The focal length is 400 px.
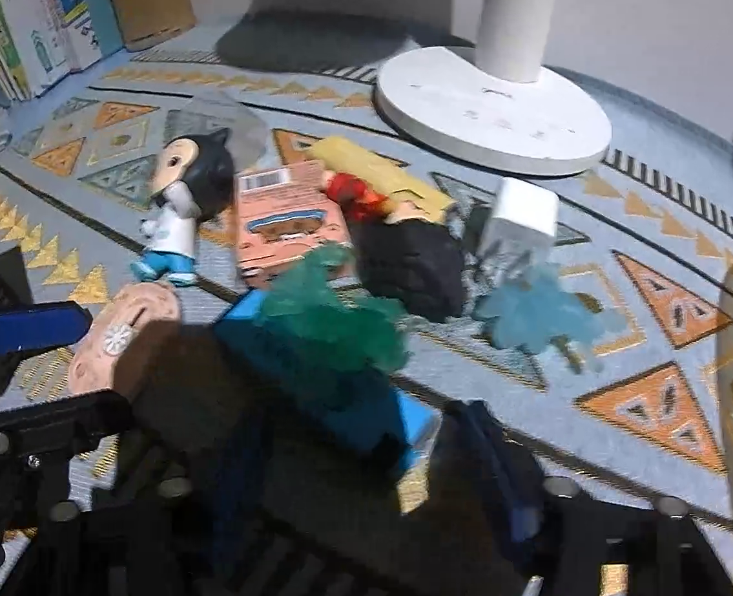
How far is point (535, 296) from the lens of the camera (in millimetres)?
130

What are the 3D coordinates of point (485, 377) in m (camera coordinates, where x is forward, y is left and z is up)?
(0.132, -0.042, -0.028)

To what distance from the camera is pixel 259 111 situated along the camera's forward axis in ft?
0.77

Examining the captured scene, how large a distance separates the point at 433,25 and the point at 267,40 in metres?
0.16

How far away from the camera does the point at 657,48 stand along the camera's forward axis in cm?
20.3

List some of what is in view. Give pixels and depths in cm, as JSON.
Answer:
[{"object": "yellow block", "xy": [384, 169], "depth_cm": 17.7}, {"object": "pink oval tag", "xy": [126, 340], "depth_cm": 12.2}, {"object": "blue block", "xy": [358, 399], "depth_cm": 11.5}, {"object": "white cube", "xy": [523, 218], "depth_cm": 14.1}, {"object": "pink box", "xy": [287, 224], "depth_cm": 14.5}]

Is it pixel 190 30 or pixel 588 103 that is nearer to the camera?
pixel 588 103

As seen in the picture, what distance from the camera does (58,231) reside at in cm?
17.6

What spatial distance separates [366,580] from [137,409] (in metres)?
0.10

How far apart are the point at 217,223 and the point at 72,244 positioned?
0.09m

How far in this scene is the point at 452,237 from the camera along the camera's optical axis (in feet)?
0.43

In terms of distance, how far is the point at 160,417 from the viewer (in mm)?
122

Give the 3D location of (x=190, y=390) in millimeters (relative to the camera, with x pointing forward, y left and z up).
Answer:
(128, 62, -32)

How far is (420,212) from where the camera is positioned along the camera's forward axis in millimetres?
140

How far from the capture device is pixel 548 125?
20.1 cm

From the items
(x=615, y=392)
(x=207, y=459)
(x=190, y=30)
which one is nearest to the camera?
(x=207, y=459)

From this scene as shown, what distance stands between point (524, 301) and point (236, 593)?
0.13m

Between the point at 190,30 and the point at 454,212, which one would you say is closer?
the point at 454,212
